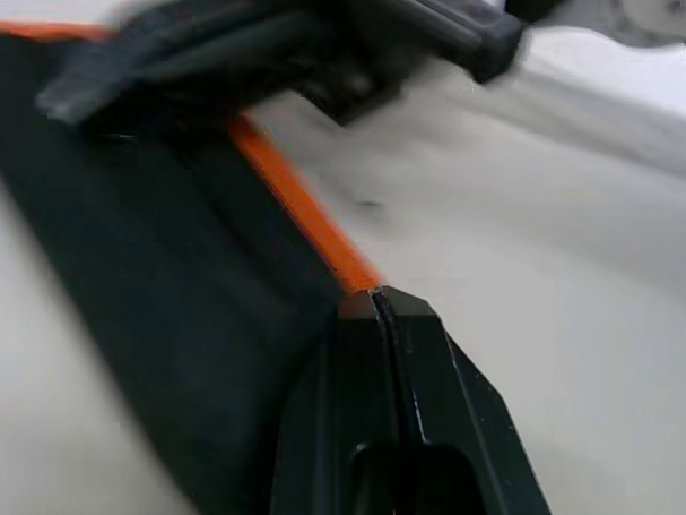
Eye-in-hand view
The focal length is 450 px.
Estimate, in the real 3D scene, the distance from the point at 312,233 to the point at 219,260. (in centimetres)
About 2.4 cm.
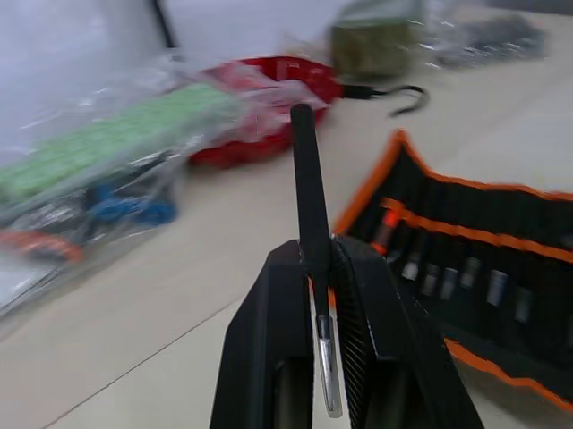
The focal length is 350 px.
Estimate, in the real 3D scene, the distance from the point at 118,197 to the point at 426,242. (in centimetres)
About 25.9 cm.
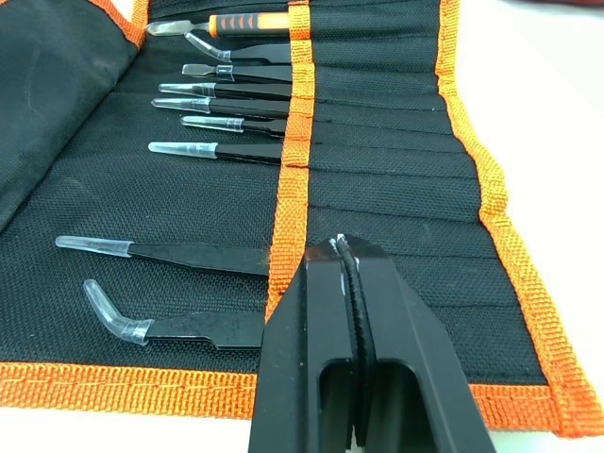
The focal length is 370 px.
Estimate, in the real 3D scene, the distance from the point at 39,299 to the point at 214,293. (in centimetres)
About 4.8 cm.
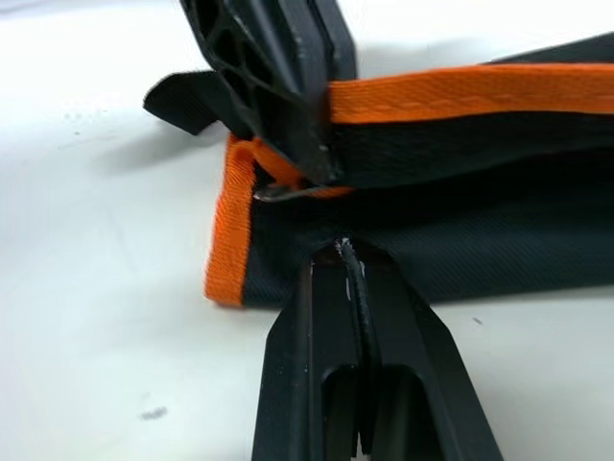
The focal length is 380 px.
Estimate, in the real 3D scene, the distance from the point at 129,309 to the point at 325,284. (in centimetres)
About 5.7 cm.
